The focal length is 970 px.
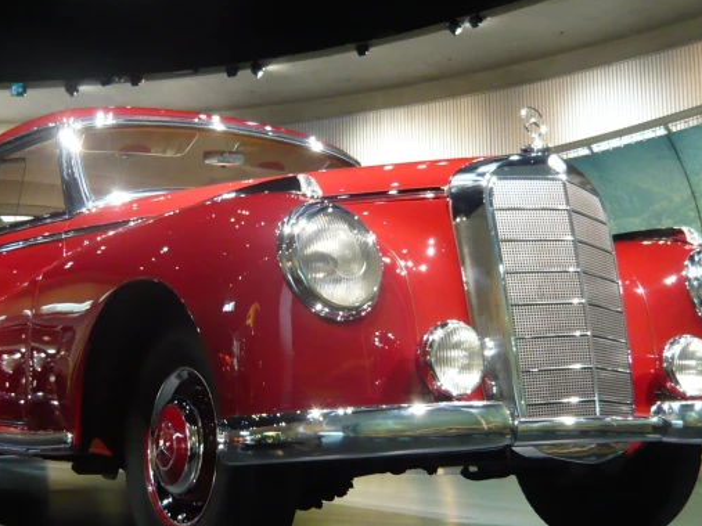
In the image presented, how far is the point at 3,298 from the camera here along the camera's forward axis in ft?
11.6

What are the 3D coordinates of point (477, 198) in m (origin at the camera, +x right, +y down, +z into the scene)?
(0.34, -0.17, 2.66)

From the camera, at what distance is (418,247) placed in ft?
8.35

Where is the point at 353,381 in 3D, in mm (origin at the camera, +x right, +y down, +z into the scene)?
(6, 270, 2218)

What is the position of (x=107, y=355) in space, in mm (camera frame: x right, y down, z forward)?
(-731, 276, 2878)

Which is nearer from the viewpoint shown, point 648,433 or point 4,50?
point 648,433

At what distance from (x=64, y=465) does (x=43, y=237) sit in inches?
147

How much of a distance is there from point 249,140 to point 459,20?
5567 mm

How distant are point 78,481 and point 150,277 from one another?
129 inches

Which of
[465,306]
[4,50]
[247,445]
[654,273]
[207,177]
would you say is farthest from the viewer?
[4,50]

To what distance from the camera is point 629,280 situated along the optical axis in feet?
10.1

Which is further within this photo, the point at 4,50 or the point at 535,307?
the point at 4,50

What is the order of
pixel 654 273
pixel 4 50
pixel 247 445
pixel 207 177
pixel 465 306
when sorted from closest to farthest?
pixel 247 445, pixel 465 306, pixel 654 273, pixel 207 177, pixel 4 50

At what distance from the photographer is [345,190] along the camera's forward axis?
273cm

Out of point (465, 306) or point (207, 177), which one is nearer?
point (465, 306)

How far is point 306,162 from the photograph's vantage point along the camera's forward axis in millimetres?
4068

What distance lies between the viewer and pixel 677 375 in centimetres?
289

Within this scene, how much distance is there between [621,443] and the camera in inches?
104

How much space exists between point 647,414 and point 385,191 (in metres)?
0.97

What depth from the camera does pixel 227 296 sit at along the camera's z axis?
2.29 m

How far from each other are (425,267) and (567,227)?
50cm

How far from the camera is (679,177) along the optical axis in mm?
7368

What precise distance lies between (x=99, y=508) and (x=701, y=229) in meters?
5.02
